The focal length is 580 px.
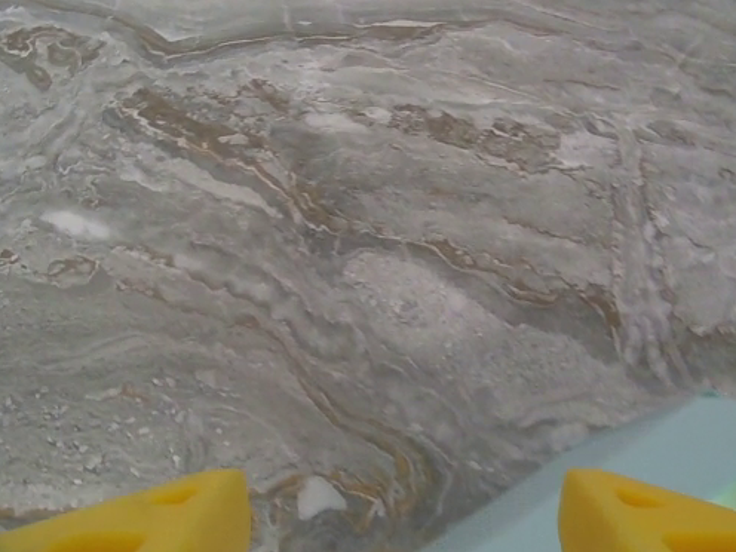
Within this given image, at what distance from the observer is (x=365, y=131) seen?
36.7cm

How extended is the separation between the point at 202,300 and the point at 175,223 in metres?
0.047

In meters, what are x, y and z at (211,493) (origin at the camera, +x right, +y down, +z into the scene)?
(-0.021, 0.030, 0.080)

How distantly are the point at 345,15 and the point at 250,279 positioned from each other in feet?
0.722

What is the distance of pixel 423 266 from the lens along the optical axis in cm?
32.9

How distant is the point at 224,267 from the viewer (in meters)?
0.304

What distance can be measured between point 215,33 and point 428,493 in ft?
1.006

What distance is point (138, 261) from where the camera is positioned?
0.296 m

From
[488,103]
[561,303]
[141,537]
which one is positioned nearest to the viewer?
[141,537]

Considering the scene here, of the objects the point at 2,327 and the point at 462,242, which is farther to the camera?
the point at 462,242

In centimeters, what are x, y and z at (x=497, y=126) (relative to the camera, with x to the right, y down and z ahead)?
(8.9, -10.2, 39.4)

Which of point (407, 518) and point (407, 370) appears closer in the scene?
point (407, 518)

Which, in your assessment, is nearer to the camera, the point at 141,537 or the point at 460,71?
the point at 141,537

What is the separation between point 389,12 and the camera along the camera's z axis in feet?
1.393

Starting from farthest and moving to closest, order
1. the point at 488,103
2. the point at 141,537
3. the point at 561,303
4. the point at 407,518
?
1. the point at 488,103
2. the point at 561,303
3. the point at 407,518
4. the point at 141,537

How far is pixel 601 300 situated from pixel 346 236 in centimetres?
15.8

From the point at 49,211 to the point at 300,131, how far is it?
0.143 meters

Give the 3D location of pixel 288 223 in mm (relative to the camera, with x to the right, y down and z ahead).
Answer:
(-43, -29, 325)

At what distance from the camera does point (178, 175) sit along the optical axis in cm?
32.4

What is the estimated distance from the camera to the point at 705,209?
40.1cm

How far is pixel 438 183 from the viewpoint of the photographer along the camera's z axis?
36.0 centimetres

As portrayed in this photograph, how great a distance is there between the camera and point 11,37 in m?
0.344

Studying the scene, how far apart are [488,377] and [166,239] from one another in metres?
0.182
